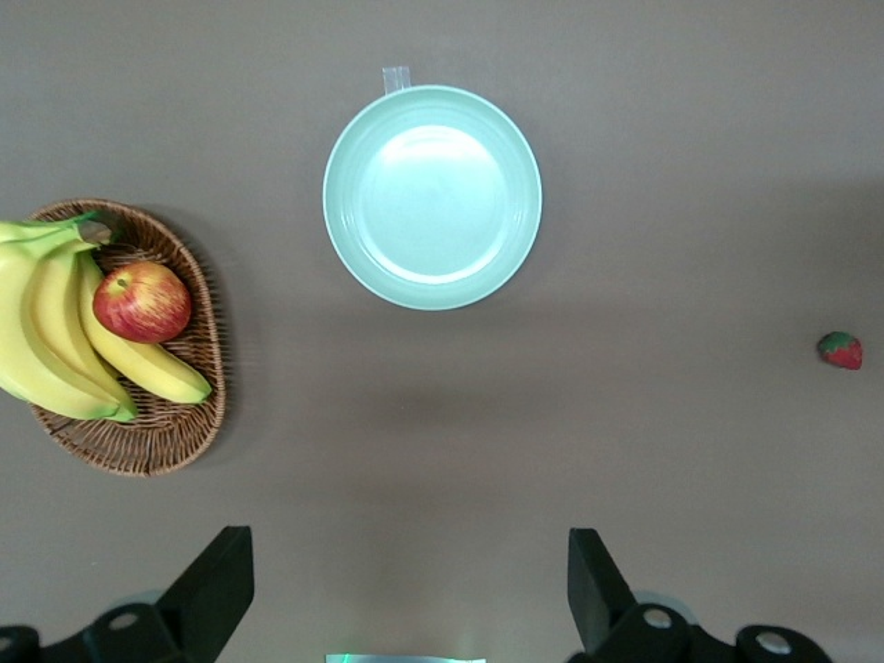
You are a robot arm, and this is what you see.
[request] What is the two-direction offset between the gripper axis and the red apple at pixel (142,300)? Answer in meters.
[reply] The gripper should go 0.257m left and 0.068m up.
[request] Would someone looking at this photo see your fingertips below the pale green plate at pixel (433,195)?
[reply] Yes.
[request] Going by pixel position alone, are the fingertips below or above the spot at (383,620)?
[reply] In the picture, the fingertips are above the spot at (383,620).
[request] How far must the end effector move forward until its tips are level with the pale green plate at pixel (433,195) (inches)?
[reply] The pale green plate at pixel (433,195): 13.8in.
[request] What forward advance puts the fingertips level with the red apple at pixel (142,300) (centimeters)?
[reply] I'd say 30.9cm.
